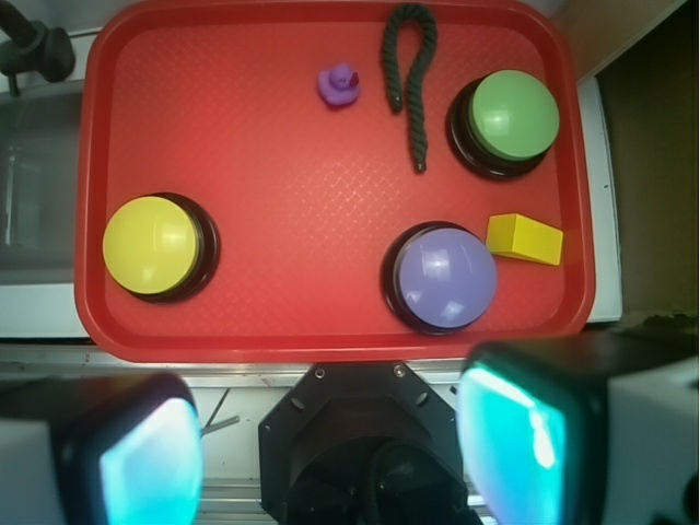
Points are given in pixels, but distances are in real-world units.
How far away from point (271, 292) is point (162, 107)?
0.184 m

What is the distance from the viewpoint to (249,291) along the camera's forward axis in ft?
0.954

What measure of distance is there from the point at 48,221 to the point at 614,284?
20.15 inches

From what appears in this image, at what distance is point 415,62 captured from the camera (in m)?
0.298

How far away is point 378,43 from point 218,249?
225mm

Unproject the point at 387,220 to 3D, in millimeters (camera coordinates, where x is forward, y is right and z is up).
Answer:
(297, 45, 39)

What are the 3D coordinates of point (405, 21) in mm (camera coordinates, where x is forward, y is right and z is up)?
(305, 64, 216)

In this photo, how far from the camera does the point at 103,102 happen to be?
0.291m

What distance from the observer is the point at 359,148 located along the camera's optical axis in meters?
0.300

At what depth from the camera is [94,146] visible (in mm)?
283

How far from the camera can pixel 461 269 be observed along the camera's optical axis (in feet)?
0.823

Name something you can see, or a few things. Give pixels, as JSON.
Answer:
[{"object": "rope", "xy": [416, 104]}]

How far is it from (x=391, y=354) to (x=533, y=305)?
0.423ft

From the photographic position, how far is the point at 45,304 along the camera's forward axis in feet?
0.990

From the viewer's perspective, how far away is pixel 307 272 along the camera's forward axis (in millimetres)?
293
